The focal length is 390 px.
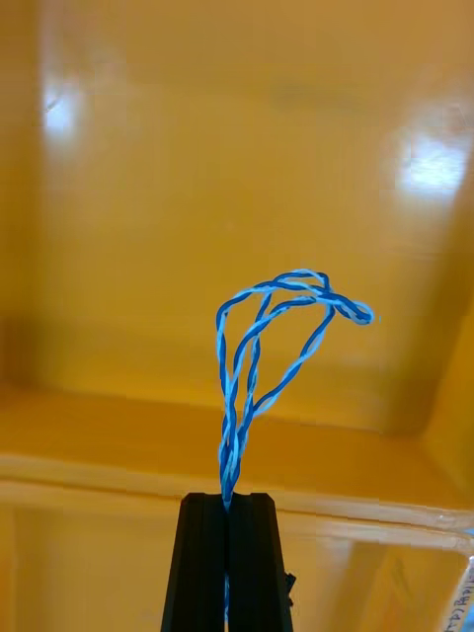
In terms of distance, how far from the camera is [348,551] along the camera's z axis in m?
0.317

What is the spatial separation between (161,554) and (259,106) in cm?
33.4

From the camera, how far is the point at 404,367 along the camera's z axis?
10.48 inches

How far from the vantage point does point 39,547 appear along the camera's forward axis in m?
0.311

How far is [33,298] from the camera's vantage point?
0.249 metres

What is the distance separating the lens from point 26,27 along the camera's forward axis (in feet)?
0.665

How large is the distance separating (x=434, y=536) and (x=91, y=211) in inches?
11.04

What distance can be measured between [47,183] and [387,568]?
38.6 centimetres

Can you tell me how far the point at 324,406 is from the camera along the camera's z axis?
0.274 metres

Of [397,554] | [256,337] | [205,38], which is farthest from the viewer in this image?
[397,554]

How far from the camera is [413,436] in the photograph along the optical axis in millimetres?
280

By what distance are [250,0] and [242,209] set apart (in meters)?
0.106

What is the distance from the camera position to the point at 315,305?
0.823ft

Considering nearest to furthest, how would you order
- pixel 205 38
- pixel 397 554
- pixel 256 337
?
1. pixel 205 38
2. pixel 256 337
3. pixel 397 554

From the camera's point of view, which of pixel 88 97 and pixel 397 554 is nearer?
pixel 88 97

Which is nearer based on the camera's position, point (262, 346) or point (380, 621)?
point (262, 346)

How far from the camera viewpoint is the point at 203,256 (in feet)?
0.791

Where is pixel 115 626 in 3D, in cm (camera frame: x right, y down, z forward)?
(-10.0, 27.3, 33.8)

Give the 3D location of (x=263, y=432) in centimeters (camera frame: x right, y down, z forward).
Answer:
(2.3, 7.9, 26.4)

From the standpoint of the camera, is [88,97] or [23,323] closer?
[88,97]

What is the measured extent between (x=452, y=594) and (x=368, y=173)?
272 millimetres

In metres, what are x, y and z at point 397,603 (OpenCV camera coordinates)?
(0.133, 0.228, 0.304)

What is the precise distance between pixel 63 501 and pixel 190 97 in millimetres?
237
